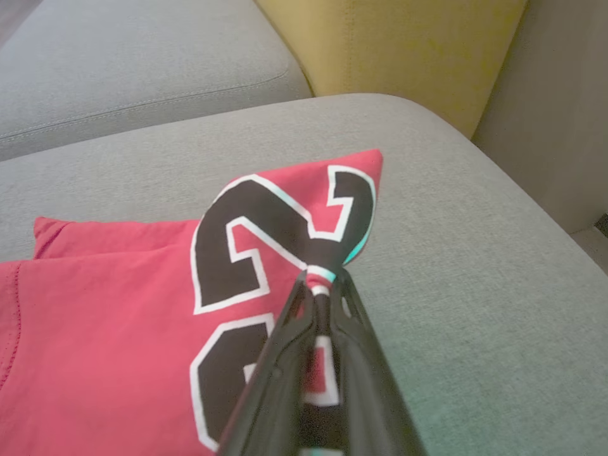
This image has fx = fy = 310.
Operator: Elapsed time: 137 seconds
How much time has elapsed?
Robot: The elapsed time is 137 seconds.
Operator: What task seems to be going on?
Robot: The gripper seems to be picking up or folding a piece of red clothing.
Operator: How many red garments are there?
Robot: One red garment.
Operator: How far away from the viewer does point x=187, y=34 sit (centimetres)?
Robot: Approx. 55.3 cm.
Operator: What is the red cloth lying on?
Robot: The red cloth is lying on a grey upholstered seat.
